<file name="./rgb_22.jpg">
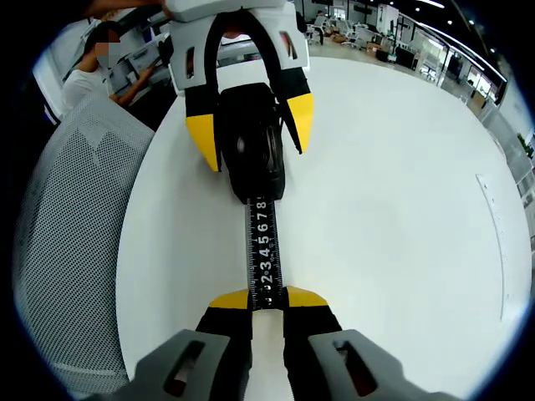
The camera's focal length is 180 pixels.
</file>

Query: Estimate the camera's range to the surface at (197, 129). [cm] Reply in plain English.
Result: Approximately 11.2 cm.
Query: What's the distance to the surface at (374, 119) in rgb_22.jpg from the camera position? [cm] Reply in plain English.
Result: The surface at (374, 119) in rgb_22.jpg sits about 20.4 cm away.
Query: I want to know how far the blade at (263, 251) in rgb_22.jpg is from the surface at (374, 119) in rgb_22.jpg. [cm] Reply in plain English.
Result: Just about 24.0 cm.
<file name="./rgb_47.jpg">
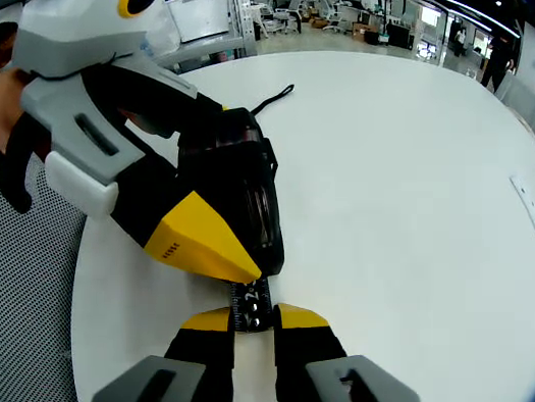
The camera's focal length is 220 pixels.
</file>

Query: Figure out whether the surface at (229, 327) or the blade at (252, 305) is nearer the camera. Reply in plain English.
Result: It's the surface at (229, 327).
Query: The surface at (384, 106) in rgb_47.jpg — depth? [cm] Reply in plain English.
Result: Around 24.6 cm.
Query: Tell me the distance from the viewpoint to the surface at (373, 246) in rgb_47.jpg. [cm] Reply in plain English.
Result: Its depth is about 14.0 cm.
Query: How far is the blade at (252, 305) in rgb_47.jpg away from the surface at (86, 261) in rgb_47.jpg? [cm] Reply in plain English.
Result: Somewhere around 17.1 cm.
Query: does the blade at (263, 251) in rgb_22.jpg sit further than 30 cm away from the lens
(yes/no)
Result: No
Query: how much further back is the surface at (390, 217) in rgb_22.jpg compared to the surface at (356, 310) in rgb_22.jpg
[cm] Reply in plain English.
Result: Something like 3.0 cm.
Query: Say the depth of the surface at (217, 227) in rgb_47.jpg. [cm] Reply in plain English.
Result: Roughly 8.0 cm.
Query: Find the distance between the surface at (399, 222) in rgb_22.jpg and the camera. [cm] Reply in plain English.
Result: About 13.7 cm from the camera.
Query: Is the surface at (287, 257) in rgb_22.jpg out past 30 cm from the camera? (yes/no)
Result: No
